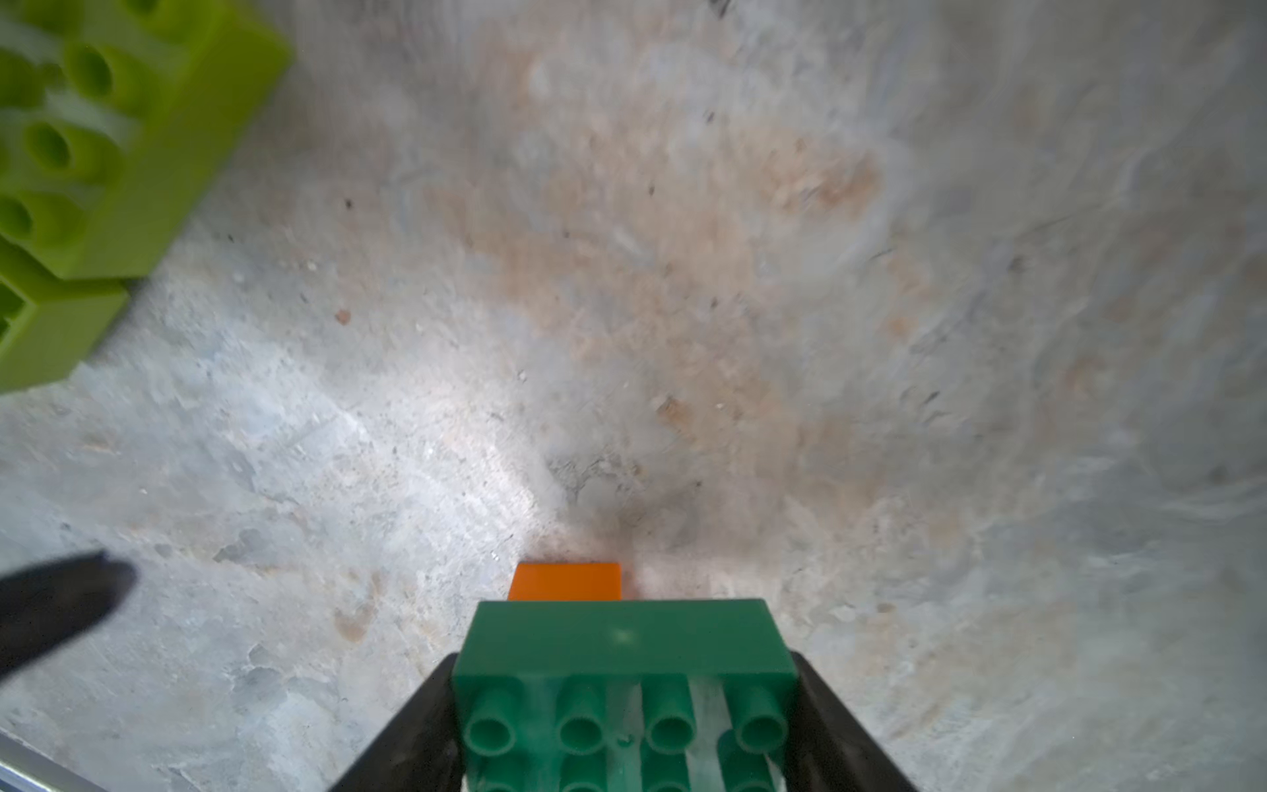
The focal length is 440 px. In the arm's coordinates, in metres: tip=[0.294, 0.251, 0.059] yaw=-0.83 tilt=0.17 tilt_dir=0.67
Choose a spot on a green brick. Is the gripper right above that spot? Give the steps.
Green brick: at (614, 697)
Going straight down, the gripper lands at: (619, 670)
Error right in the picture ≈ -0.001 m
Error up in the picture ≈ 0.011 m (measured parallel to the ground, though from here the point appears below the landing spot)
Picture right, in the arm's axes = (cos(yaw), sin(yaw)) = (cos(-0.83), sin(-0.83)) = (0.675, -0.738)
Picture up, in the arm's axes = (-sin(yaw), cos(yaw)) = (0.738, 0.675)
Move = error right * picture right + error up * picture up = -0.001 * (0.675, -0.738) + 0.011 * (0.738, 0.675) = (0.007, 0.008) m
Target = tip + move = (0.294, 0.251) + (0.007, 0.008) = (0.301, 0.259) m
Length of the move = sqrt(0.007^2 + 0.008^2) = 0.011 m
Lined up (within 0.02 m)? 0.011 < 0.02, so yes
